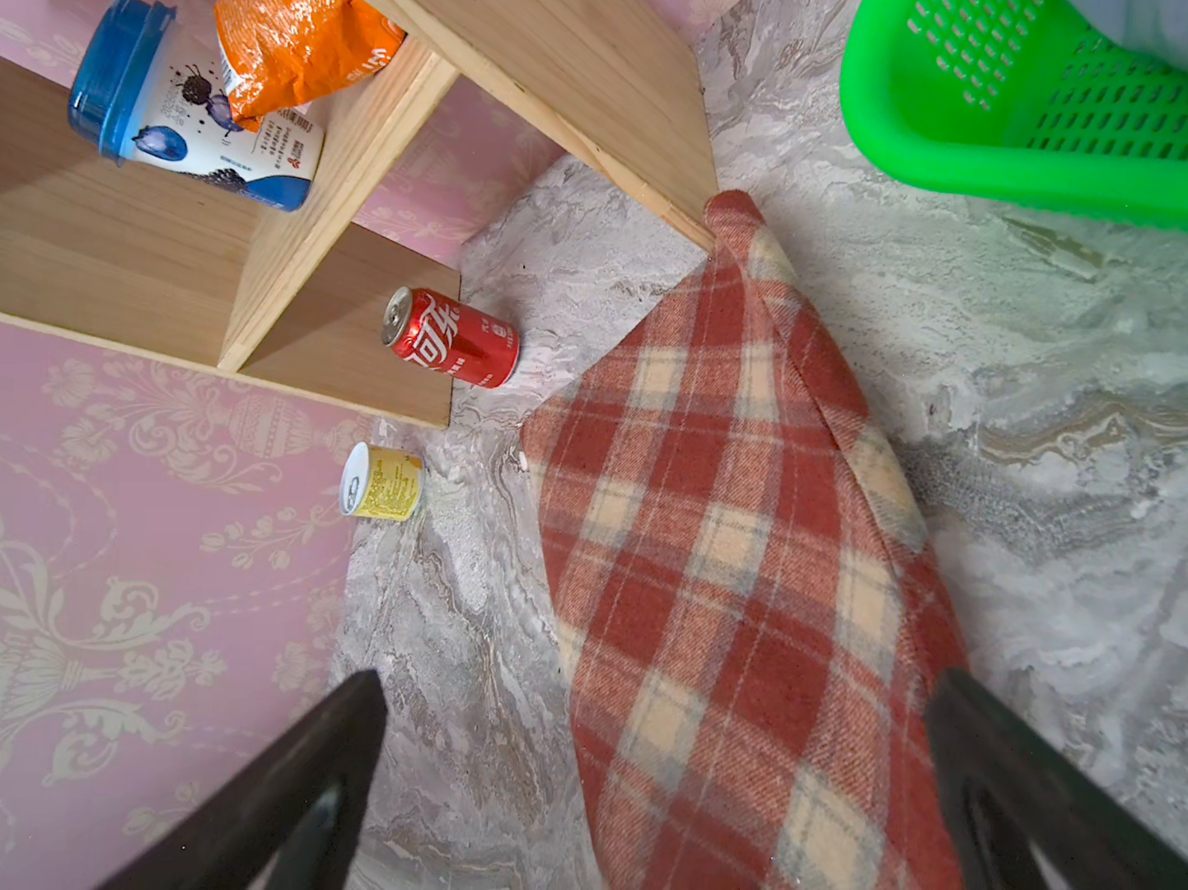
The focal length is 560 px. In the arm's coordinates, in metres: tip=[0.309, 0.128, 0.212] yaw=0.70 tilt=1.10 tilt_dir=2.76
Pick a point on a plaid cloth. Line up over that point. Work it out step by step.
Plaid cloth: at (759, 634)
Going straight down, the gripper lands at: (985, 683)
Error right in the image ~ -0.098 m
Error up in the image ~ 0.021 m
Image right, in the arm's axes = (cos(yaw), sin(yaw)) = (cos(0.70), sin(0.70)) = (0.765, 0.644)
Image up, in the arm's axes = (-sin(yaw), cos(yaw)) = (-0.644, 0.765)
Move = error right * image right + error up * image up = -0.098 * (0.765, 0.644) + 0.021 * (-0.644, 0.765) = (-0.088, -0.047) m
Goal = tip + move = (0.309, 0.128) + (-0.088, -0.047) = (0.221, 0.081) m
Distance to move = sqrt((-0.088)**2 + (-0.047)**2) = 0.100 m
Already lined up (within 0.02 m)? 0.100 >= 0.02, so no
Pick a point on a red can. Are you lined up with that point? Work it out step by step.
Red can: at (441, 332)
Going straight down, the gripper lands at: (985, 683)
Error right in the image ~ -0.353 m
Error up in the image ~ 0.255 m
Image right, in the arm's axes = (cos(yaw), sin(yaw)) = (cos(0.70), sin(0.70)) = (0.765, 0.644)
Image up, in the arm's axes = (-sin(yaw), cos(yaw)) = (-0.644, 0.765)
Move = error right * image right + error up * image up = -0.353 * (0.765, 0.644) + 0.255 * (-0.644, 0.765) = (-0.434, -0.032) m
Goal = tip + move = (0.309, 0.128) + (-0.434, -0.032) = (-0.125, 0.096) m
Distance to move = sqrt((-0.434)**2 + (-0.032)**2) = 0.435 m
Lined up (within 0.02 m)? 0.435 >= 0.02, so no
